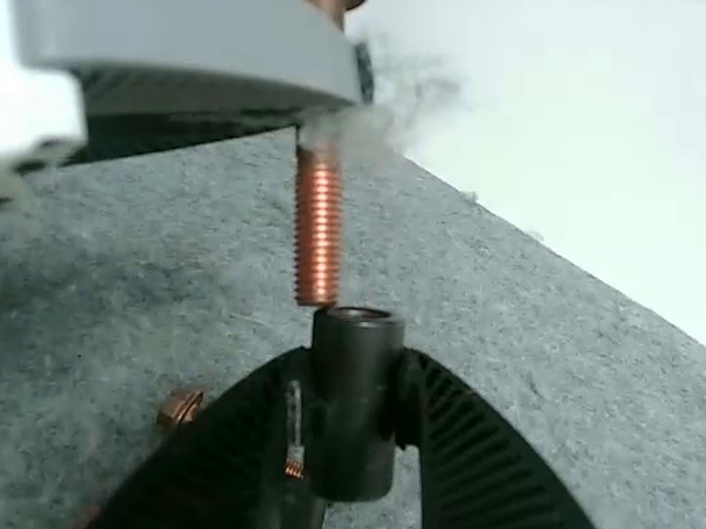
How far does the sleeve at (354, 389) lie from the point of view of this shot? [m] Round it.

0.11 m

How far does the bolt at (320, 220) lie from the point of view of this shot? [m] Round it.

0.12 m

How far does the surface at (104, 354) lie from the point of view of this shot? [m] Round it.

0.26 m

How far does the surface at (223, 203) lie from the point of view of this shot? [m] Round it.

0.38 m

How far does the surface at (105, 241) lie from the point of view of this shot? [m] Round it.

0.32 m

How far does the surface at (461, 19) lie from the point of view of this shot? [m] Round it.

0.47 m

